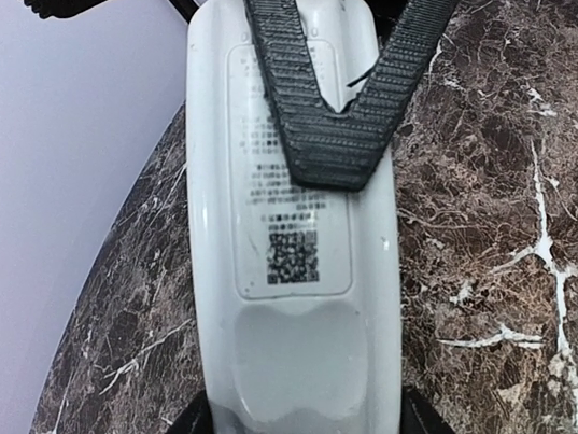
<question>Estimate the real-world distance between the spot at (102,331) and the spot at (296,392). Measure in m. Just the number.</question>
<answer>0.449</answer>
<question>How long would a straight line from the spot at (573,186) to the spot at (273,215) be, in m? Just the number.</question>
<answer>0.265</answer>
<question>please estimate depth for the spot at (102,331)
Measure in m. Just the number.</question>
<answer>0.433</answer>
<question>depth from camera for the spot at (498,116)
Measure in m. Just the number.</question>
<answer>0.293</answer>
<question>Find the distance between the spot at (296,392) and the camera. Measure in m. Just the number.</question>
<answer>0.076</answer>
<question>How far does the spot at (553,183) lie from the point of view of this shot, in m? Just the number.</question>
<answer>0.235</answer>
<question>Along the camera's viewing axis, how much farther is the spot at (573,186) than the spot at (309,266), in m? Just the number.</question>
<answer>0.147</answer>
